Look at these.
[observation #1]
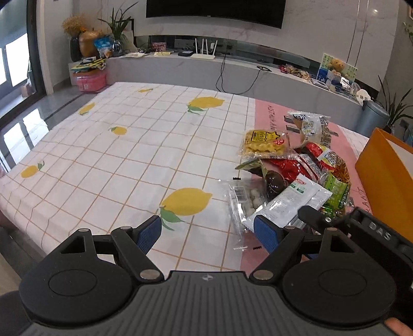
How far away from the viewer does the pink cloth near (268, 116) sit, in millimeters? 472
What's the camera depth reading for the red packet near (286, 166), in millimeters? 307
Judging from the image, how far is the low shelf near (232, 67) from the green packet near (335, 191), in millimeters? 1382
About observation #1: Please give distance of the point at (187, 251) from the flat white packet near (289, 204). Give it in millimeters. 132
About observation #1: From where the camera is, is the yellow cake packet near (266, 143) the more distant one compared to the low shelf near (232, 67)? no
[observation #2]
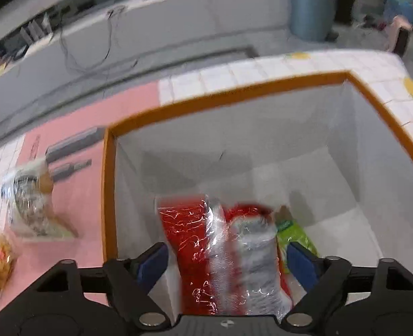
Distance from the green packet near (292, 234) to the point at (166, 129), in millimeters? 134
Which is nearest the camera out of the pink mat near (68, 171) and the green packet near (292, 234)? green packet
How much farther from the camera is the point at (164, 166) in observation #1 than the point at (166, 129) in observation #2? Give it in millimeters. 112
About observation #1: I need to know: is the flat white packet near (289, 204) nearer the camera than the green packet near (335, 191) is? yes
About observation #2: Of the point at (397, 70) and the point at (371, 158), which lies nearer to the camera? point at (371, 158)
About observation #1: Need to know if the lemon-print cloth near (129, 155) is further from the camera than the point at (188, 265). yes
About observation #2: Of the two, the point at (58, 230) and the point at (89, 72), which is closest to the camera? point at (58, 230)
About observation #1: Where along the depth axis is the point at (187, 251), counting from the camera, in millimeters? 212
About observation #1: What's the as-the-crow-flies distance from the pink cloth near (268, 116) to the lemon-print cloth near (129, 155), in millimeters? 354
